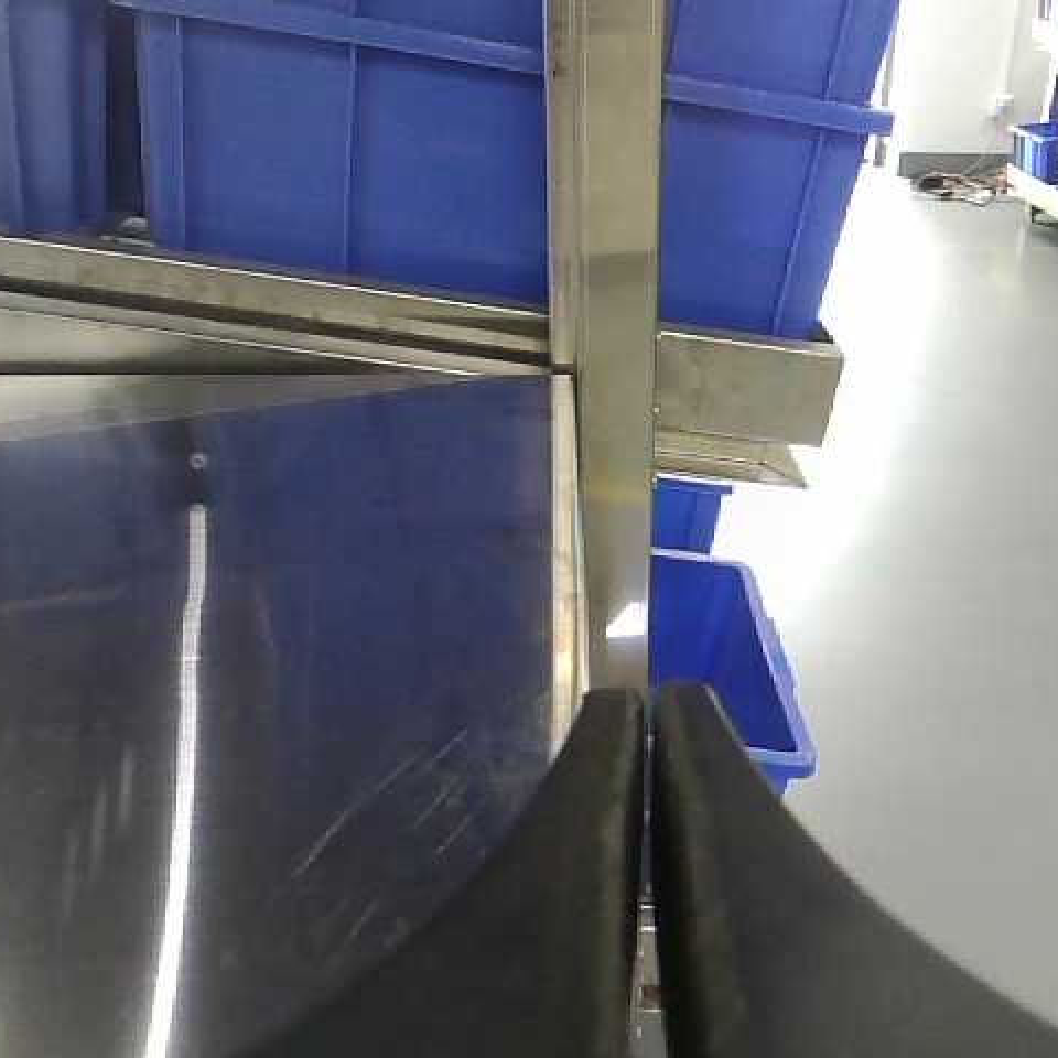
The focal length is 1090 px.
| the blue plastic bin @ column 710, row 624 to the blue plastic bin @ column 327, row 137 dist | 29.9 in |
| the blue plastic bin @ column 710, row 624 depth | 50.7 in |
